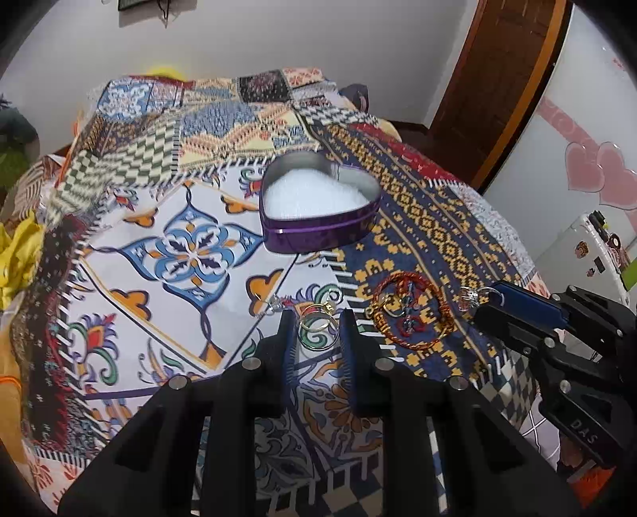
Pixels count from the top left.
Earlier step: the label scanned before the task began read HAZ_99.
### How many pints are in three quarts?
Six pints

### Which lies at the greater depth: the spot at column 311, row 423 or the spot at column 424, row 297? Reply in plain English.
The spot at column 424, row 297 lies farther out.

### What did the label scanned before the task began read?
The label read HAZ_99.

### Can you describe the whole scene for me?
A colourful cloth with patchwork-style patterns covers a surface in a room with pale walls. A purple heart-shaped container with white granular contents sits on it, along with a red and gold bangle and some smaller ring-shaped pieces. Black gripper parts reach in from the bottom and right, and a brown door stands in the background.

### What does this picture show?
It shows black gripper arms over a patterned cloth holding a purple heart-shaped container of white material and several pieces of jewellery.

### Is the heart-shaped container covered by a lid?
No, it is open and its white contents are visible.

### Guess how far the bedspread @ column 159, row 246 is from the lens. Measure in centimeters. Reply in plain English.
Looks like 16.1 cm.

